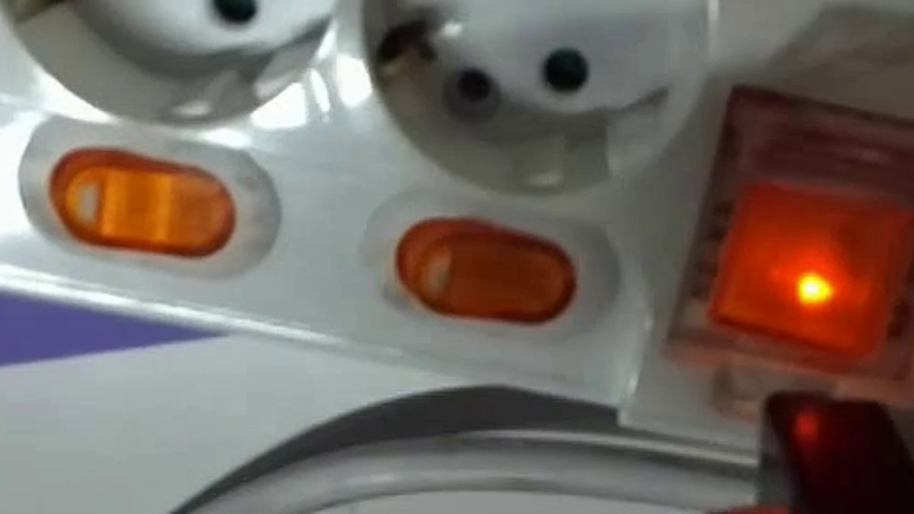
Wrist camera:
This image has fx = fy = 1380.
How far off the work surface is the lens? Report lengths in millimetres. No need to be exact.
197
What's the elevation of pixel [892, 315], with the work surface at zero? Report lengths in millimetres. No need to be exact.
42
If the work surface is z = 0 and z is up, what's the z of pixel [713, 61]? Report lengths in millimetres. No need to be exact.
41
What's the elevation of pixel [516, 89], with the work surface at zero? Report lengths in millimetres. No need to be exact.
24
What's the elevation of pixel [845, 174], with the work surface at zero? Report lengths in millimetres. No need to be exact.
44
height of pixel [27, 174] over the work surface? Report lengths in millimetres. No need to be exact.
39
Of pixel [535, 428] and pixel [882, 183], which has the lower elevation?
pixel [535, 428]
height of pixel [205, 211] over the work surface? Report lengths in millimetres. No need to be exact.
39
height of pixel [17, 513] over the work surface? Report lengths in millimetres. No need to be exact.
0
